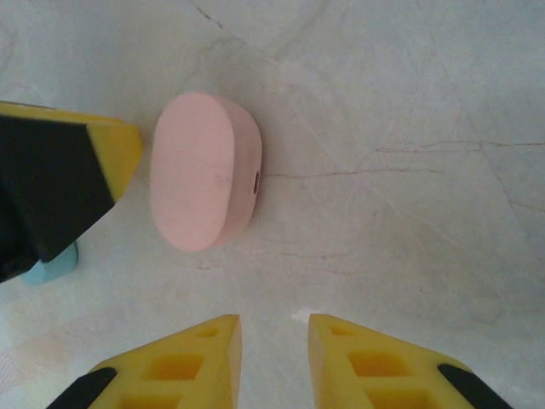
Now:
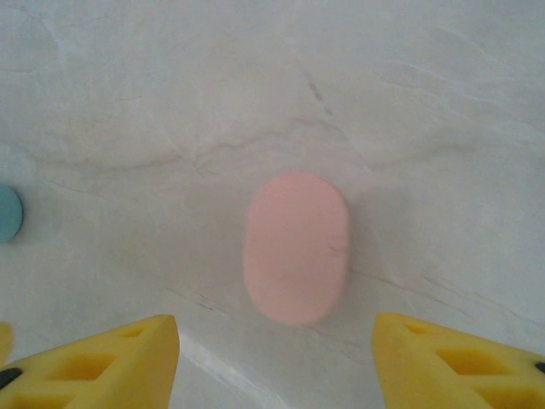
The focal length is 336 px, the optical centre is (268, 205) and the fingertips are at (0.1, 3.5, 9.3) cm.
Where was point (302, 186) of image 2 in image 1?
[197, 110]
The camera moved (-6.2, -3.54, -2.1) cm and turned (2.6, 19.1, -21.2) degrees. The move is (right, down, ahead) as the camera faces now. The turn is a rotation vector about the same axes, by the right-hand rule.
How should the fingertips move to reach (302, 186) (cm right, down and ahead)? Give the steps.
Match in image 1: (197, 110)
Lens distortion: small
With the camera's turn undone = (197, 110) rotated by (-2.6, -19.1, 21.2) degrees = (114, 73)
Disparity in x = 114 - 302 = -188 px
Pixels from centre = 114 - 268 = -154 px
Depth = (focal length × move right - pixels from centre × move ahead) / disparity = (336 × (-6.2) - (-154) × (-2.1)) / (-188) = (-2083.2 - 323.4) / (-188) = -2406.6 / (-188) = 12.8 cm
Right of the camera = (x - centre x) × depth / focal length = (302 - 268) × 12.8 / 336 = 1.3 cm
Down from the camera = (y - centre y) × depth / focal length = (186 - 205) × 12.8 / 336 = -0.7 cm
Offset = (right, down, depth) - fingertips = (1.3, -0.7, 12.8) - (0.1, 3.5, 9.3) = (1.2, -4.2, 3.5) cm
Between the fingers? no
